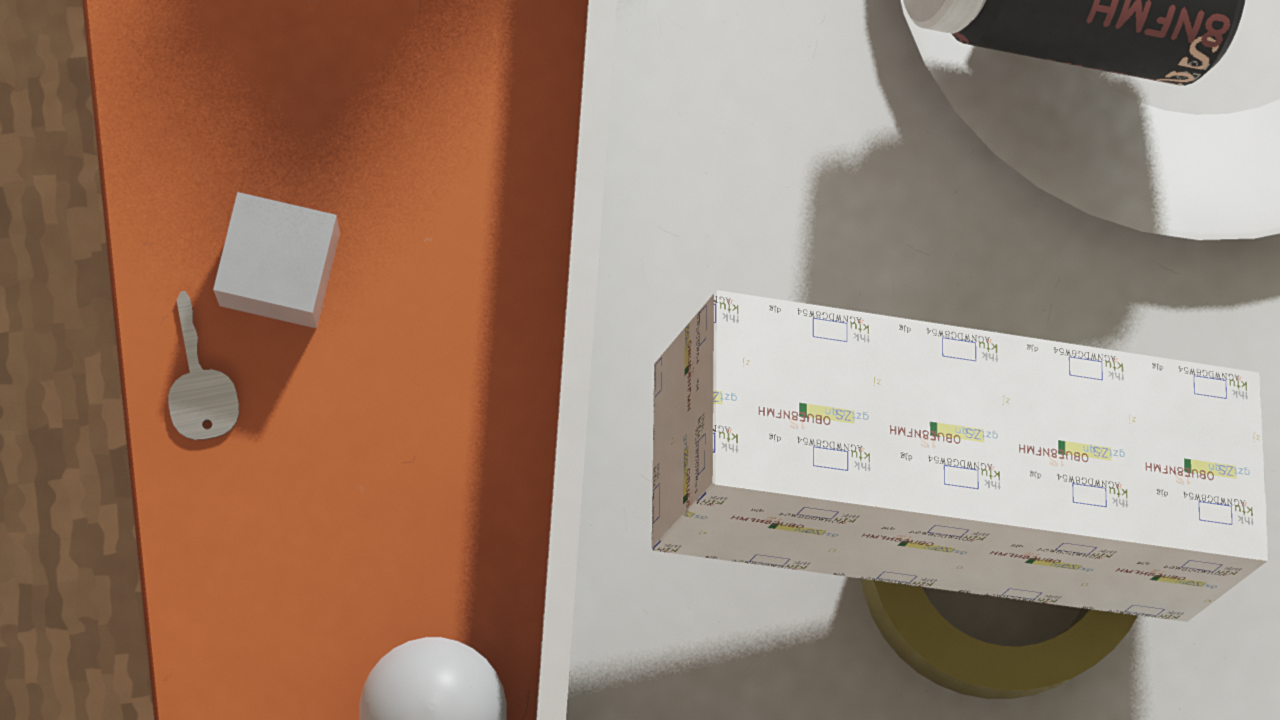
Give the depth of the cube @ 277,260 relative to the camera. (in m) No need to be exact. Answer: 1.7 m
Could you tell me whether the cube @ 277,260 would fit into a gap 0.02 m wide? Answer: No
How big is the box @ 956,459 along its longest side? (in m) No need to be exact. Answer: 0.2 m
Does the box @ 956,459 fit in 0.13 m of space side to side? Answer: Yes
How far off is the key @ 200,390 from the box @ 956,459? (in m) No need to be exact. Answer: 0.3 m
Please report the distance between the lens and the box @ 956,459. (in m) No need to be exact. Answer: 1.6 m
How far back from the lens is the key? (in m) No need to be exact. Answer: 1.7 m
